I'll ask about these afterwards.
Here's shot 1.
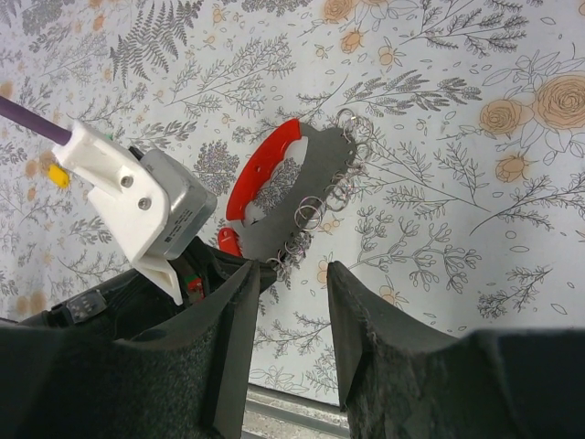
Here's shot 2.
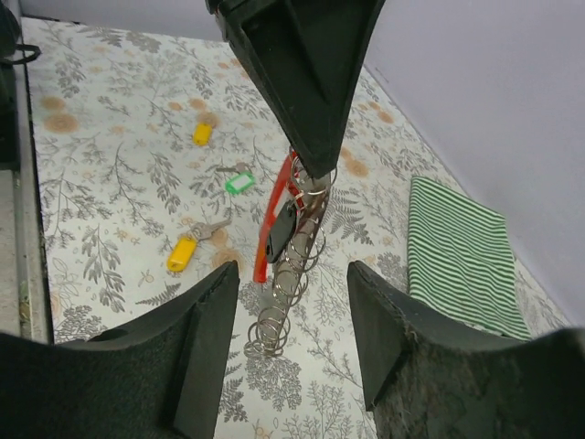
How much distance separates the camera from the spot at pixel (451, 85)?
Roughly 74.8 cm

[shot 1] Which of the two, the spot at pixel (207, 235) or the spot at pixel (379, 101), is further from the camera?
The spot at pixel (207, 235)

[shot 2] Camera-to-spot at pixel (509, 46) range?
Roughly 63.9 cm

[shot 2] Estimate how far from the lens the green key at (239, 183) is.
Roughly 51.2 cm

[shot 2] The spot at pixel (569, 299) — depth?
Roughly 61.4 cm

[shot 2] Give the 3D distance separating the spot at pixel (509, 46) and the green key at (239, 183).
Roughly 55.1 cm

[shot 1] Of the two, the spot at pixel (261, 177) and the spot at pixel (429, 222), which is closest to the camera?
The spot at pixel (429, 222)

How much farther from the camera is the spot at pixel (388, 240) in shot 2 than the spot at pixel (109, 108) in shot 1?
9.3 cm

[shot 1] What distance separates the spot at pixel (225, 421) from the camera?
Roughly 8.6 cm

